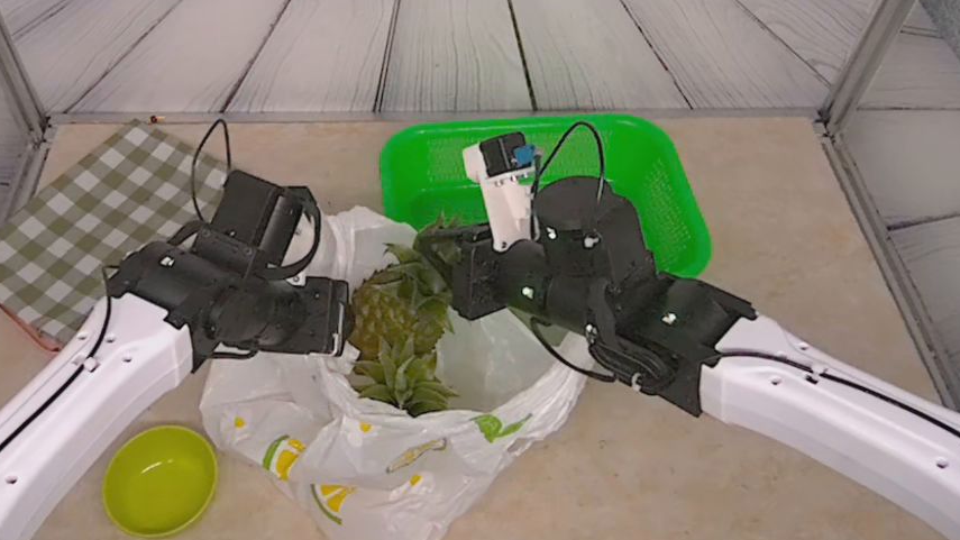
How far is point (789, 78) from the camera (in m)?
1.236
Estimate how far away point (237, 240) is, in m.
0.627
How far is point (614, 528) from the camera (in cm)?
86.3
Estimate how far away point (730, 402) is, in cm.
54.3
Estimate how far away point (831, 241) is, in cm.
109.4
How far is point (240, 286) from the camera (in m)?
0.595
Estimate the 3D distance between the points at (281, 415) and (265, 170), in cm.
43.0
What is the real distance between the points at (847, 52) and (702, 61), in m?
0.195
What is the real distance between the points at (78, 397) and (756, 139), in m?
1.034
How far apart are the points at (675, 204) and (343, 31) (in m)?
0.492
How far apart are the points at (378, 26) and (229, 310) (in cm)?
66.2
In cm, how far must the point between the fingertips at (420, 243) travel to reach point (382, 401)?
14.3
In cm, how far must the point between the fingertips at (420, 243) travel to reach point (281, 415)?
22.6
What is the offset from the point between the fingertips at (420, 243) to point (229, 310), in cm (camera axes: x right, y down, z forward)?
-13.8, 3.2, -19.0
